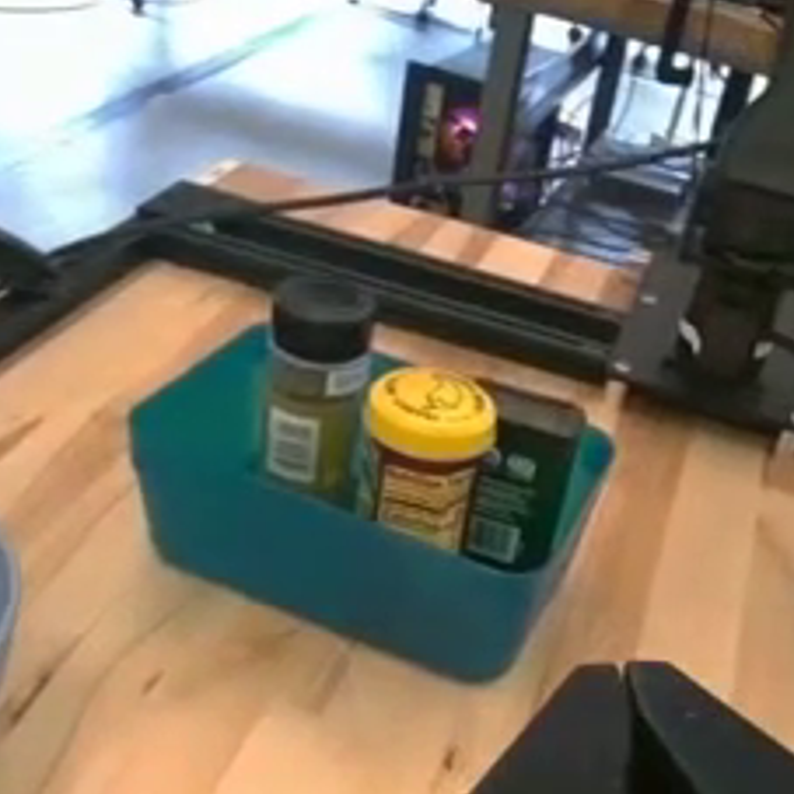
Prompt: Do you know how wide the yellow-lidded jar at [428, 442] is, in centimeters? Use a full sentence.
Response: The yellow-lidded jar at [428, 442] is roughly 4.3 cm across.

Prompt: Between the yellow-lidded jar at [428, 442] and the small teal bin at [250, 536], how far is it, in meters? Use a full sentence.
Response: The distance of the small teal bin at [250, 536] from the yellow-lidded jar at [428, 442] is about 0.094 m.

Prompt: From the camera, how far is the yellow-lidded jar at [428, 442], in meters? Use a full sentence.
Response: From the lens, the yellow-lidded jar at [428, 442] is about 0.418 m away.

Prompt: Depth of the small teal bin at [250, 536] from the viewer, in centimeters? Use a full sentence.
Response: The z-distance from the camera to the small teal bin at [250, 536] is 46.0 cm.

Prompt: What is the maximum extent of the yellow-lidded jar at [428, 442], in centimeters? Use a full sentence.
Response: The maximum extent of the yellow-lidded jar at [428, 442] is roughly 6.3 cm.

